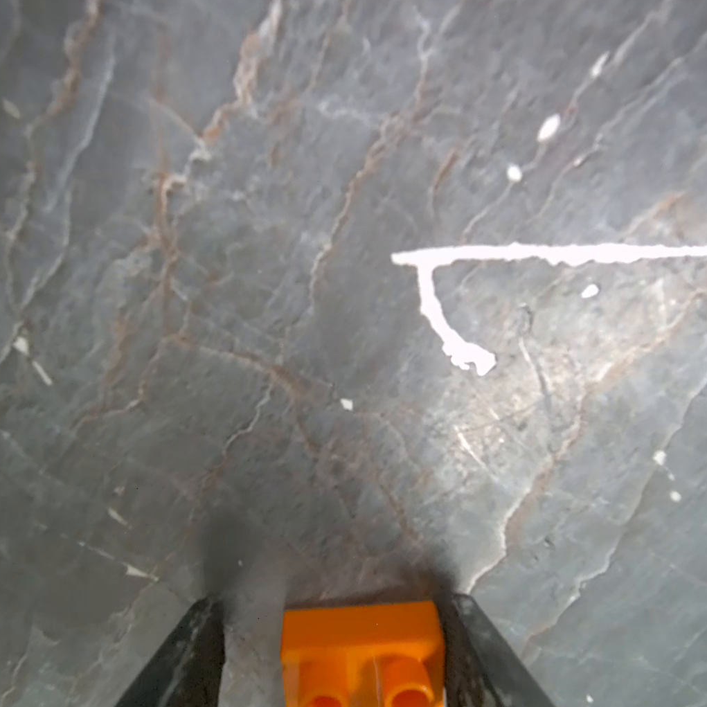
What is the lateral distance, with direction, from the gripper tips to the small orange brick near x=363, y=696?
Right by 6 millimetres

